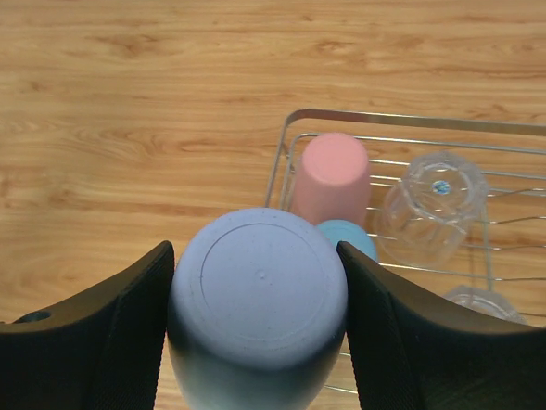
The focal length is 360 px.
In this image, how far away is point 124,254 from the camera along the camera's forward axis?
0.41 m

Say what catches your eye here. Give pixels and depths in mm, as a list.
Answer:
- pink cup [335,176]: 281 mm
- dish rack [413,122]: 334 mm

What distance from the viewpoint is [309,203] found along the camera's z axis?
0.31 meters

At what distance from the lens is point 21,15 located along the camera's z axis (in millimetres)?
631

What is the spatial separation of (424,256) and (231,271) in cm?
27.4

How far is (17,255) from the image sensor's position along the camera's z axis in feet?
1.36

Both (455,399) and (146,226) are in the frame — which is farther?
(146,226)

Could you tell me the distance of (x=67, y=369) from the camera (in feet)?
0.21

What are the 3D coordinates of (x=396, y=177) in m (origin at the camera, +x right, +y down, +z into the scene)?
(0.144, -0.032, 0.426)

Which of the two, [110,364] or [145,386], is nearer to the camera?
[110,364]

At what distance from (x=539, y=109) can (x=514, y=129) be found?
0.631 feet

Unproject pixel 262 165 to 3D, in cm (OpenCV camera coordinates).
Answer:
(-1.3, -4.9, 45.0)

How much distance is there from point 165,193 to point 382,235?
259 mm

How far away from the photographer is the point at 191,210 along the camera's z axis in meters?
0.43

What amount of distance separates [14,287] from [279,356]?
1.393 feet

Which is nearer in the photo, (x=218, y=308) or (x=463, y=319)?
(x=463, y=319)

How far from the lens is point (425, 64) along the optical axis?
509 mm

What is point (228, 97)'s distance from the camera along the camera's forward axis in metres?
0.51
